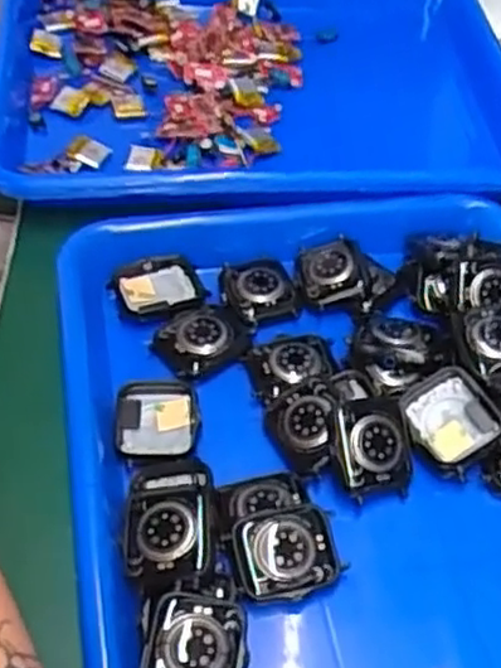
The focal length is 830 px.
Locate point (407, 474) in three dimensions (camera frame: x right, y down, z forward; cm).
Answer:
(7.0, 6.3, 36.5)

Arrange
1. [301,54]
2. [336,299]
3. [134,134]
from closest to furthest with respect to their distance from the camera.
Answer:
[336,299], [134,134], [301,54]

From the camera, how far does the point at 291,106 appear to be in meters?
0.567

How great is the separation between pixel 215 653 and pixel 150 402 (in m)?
0.132

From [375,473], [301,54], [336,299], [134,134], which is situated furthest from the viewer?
[301,54]

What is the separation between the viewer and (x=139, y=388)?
1.299 ft

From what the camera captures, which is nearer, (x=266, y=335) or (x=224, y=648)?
(x=224, y=648)

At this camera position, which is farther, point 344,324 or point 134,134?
point 134,134

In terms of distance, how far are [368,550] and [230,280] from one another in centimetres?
16.6

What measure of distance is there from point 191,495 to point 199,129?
0.888 feet

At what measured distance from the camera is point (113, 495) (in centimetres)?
36.3

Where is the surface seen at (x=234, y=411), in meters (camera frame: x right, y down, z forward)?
(-0.007, 0.037, 0.396)

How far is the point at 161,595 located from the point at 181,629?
17 millimetres

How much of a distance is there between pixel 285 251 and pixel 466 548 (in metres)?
0.195

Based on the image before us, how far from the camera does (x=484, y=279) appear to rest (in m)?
0.416

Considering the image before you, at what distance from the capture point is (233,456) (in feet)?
1.231

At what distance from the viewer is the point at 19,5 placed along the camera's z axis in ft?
2.023

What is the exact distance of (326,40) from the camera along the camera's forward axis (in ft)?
1.996

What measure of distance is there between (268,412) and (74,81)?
292 millimetres

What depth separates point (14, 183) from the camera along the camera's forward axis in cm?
46.3

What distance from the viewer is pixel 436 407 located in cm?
38.7

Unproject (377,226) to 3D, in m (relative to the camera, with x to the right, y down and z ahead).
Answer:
(0.071, -0.060, 0.473)

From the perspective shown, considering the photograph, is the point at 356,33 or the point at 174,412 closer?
the point at 174,412
